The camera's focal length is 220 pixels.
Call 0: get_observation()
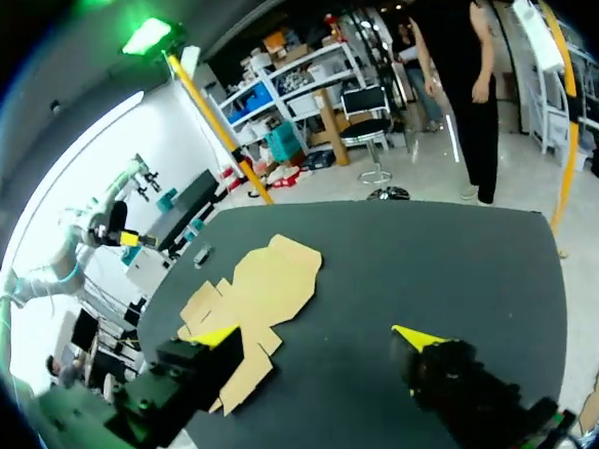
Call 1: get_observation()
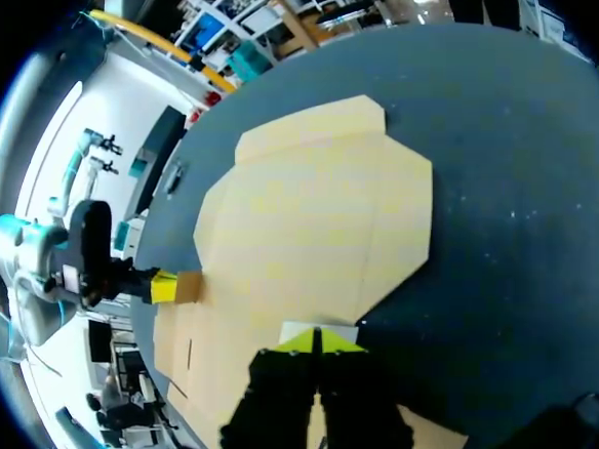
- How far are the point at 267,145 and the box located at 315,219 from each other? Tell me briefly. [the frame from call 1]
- Best guess: 0.4 feet.
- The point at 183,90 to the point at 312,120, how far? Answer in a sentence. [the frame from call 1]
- I'd say 11.8 feet.
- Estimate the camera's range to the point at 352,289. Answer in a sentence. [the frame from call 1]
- Its depth is about 0.4 feet.
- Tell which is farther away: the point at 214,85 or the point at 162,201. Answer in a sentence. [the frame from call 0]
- The point at 214,85, it's more distant.
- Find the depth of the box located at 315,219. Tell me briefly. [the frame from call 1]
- 0.5 feet from the camera.
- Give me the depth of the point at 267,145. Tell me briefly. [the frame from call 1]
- 0.8 feet from the camera.
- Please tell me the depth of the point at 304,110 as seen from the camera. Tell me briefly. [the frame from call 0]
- Roughly 8.3 feet from the viewpoint.
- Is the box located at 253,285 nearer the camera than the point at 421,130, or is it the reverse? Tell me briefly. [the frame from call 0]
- Should be the box located at 253,285.
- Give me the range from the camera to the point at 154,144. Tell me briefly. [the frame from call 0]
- About 8.6 feet.
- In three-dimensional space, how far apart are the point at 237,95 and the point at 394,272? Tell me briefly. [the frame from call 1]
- Around 1.7 feet, point to point.
